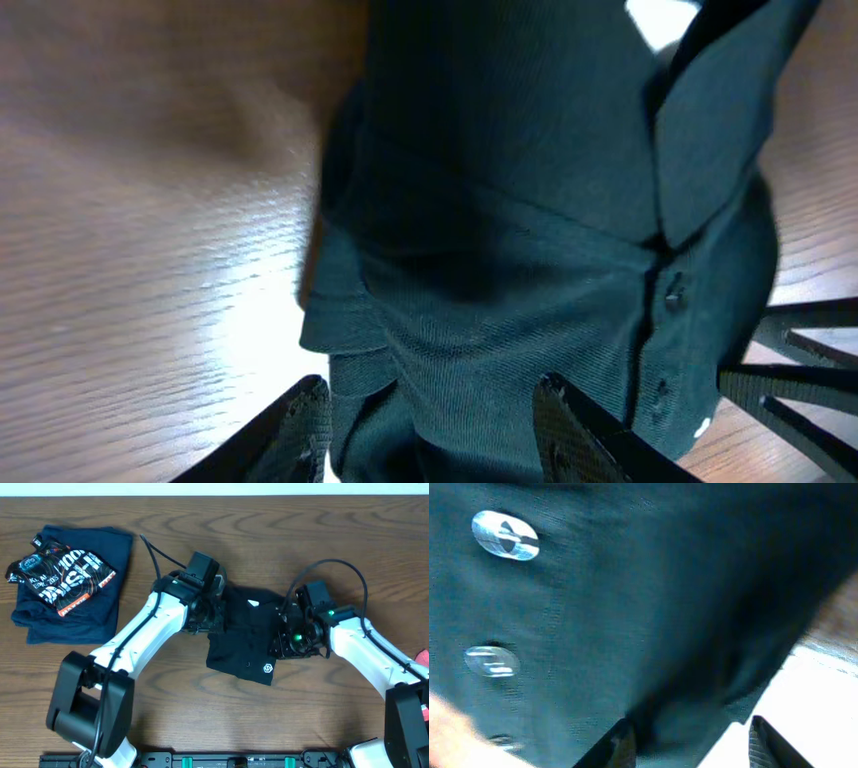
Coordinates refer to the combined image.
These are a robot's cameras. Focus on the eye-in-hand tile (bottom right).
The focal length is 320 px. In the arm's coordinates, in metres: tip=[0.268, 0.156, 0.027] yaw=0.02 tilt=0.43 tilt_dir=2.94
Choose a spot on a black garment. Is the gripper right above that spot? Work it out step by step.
Black garment: at (673, 597)
Going straight down, the gripper lands at: (728, 684)
Error right in the image ≈ -0.022 m
Error up in the image ≈ 0.034 m
Image right, in the arm's axes = (cos(yaw), sin(yaw)) = (cos(0.02), sin(0.02)) = (1.000, 0.020)
Image up, in the arm's axes = (-sin(yaw), cos(yaw)) = (-0.020, 1.000)
Move = error right × image right + error up × image up = -0.022 × (1.000, 0.020) + 0.034 × (-0.020, 1.000) = (-0.023, 0.034) m
Target = tip + move = (0.268, 0.156) + (-0.023, 0.034) = (0.245, 0.190) m
Distance to move = √((-0.023)² + 0.034²) = 0.041 m
Lined up (within 0.02 m)? 0.041 ≥ 0.02, so no
